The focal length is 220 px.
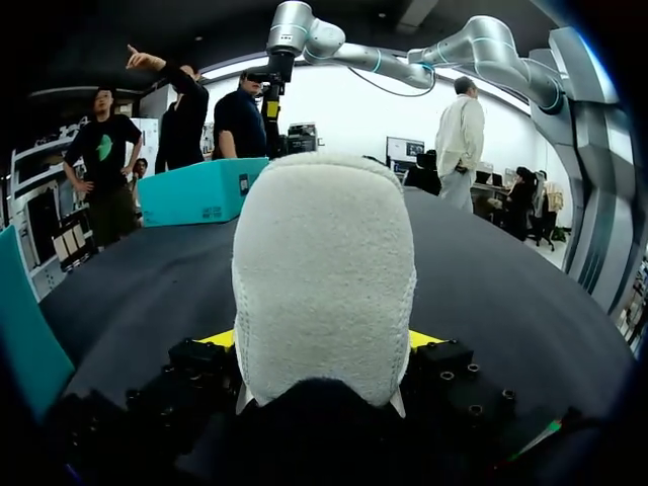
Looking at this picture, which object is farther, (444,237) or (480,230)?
(480,230)

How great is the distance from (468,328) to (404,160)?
314.3 centimetres

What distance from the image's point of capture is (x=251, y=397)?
60 mm

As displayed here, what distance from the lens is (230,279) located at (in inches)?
8.88

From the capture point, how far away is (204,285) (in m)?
0.212

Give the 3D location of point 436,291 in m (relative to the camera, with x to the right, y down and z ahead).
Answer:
(0.120, 0.045, 0.198)

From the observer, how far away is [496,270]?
0.732ft

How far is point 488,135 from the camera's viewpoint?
245.0cm

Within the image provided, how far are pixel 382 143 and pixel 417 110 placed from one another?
83.8 centimetres

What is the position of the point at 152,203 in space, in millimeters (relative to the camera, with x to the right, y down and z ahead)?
(-441, -117, 417)

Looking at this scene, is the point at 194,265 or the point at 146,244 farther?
the point at 146,244

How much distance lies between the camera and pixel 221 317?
167 millimetres

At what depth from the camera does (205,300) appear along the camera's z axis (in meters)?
0.188

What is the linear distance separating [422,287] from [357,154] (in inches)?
119.53

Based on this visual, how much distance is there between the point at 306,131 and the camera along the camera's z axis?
2.458m

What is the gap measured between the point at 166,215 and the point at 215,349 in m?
0.521

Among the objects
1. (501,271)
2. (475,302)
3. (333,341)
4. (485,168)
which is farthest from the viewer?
(485,168)

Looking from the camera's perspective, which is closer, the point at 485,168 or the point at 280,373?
the point at 280,373

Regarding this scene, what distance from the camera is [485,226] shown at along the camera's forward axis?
0.410 metres

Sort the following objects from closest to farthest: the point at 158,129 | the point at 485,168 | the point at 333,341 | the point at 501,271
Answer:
the point at 333,341
the point at 501,271
the point at 158,129
the point at 485,168

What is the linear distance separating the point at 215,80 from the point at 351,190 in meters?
4.184

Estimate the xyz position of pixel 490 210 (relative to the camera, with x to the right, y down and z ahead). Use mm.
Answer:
(2411, -544, 2335)

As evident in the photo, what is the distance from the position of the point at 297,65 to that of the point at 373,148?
1.829 m
